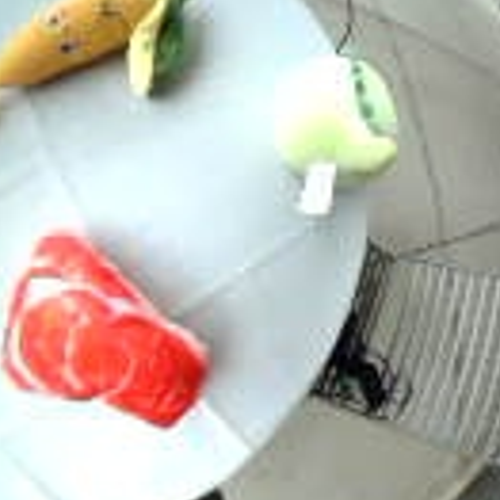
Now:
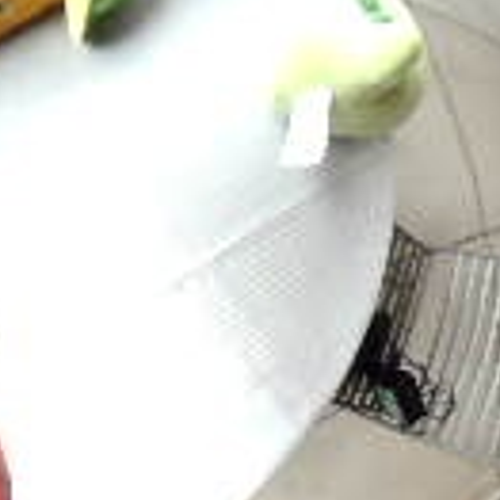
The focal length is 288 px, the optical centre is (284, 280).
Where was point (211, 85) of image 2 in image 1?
[245, 146]
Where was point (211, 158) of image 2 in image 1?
[246, 201]
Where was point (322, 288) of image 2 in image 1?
[315, 292]
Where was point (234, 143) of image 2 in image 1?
[261, 191]
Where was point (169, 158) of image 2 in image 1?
[217, 200]
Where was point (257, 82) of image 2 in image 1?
[276, 144]
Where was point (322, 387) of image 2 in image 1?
[313, 361]
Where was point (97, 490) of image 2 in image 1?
[150, 445]
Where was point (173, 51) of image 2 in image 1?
[216, 114]
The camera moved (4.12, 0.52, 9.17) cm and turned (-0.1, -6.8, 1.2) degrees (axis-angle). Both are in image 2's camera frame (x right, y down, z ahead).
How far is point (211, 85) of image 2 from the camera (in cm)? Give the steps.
Same point in image 1: (245, 146)
Lens distortion: too large to triangulate
Depth by eye: about 17.4 cm
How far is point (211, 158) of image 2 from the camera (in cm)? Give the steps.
Same point in image 1: (246, 201)
Lens distortion: too large to triangulate
Depth by eye: about 17.7 cm
